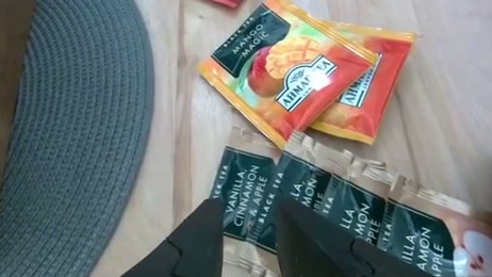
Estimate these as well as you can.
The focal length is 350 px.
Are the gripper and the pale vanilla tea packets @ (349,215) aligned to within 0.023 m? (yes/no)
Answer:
No.
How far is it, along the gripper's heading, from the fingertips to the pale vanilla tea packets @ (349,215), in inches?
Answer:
Approx. 1.0 in.
